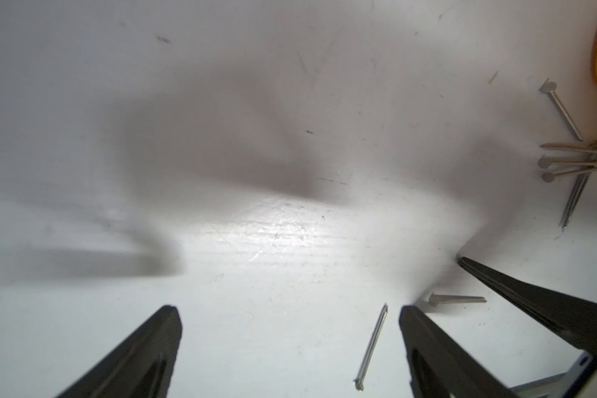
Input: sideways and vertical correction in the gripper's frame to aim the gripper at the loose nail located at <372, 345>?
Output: Right 6 centimeters; down 10 centimeters
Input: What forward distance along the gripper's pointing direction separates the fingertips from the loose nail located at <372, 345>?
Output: 5 centimeters
